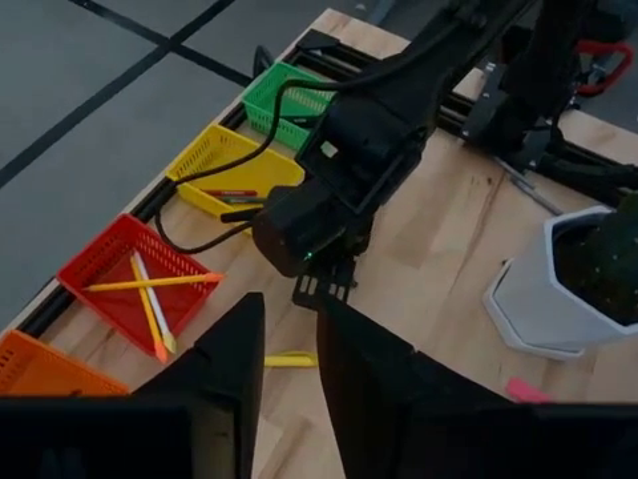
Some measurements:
<question>How much do I need to move up or down, in my own frame, to center the gripper on the pencil near 168,337? Roughly is fine.</question>
<answer>In the gripper's own frame, the pencil near 168,337's up/down displacement from the approach line is 18 centimetres down.</answer>
<question>Looking down the gripper's axis, how far ahead of the tips is the pencil near 168,337? Roughly is fine.</question>
<answer>The forward distance from the fingertips along the approach axis to the pencil near 168,337 is 28 centimetres.</answer>
<question>Which direction and how far sideways to align the fingertips with the pencil near 168,337? Roughly is fine.</question>
<answer>The horizontal offset in the image from the tool tip to the pencil near 168,337 is 10 centimetres left.</answer>
